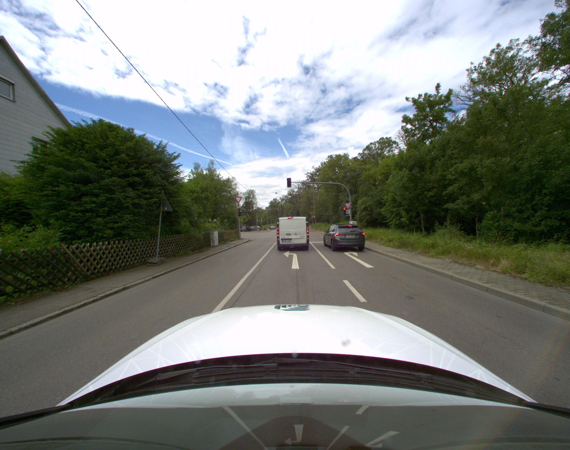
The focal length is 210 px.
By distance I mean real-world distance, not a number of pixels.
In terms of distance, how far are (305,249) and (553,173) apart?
11042 mm

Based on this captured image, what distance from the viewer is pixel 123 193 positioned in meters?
7.15

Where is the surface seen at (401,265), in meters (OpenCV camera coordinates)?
(3.85, 1.42, 7.29)

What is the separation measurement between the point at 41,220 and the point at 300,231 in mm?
10107

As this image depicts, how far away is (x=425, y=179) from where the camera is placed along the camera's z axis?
16.1m

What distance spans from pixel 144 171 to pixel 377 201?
2567cm

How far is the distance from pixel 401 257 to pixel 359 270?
107 inches

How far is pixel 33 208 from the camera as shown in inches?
317

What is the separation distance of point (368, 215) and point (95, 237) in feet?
80.7

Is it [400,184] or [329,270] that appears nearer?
[329,270]

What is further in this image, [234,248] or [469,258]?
[234,248]

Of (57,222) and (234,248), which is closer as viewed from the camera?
(57,222)

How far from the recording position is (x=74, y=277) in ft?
18.7

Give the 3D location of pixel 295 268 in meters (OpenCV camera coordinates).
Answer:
(0.23, 1.48, 7.17)

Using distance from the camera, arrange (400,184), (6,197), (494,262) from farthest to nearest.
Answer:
1. (400,184)
2. (6,197)
3. (494,262)

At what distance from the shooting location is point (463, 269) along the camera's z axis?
237 inches

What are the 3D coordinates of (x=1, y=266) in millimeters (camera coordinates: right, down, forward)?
(-5749, 838, 4260)

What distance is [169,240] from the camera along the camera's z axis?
10228mm

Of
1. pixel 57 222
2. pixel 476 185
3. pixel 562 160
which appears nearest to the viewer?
pixel 57 222

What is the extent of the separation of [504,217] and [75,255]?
56.4ft

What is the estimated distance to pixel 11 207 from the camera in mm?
7480

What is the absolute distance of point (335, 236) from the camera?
36.4 feet

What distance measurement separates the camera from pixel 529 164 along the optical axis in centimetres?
926
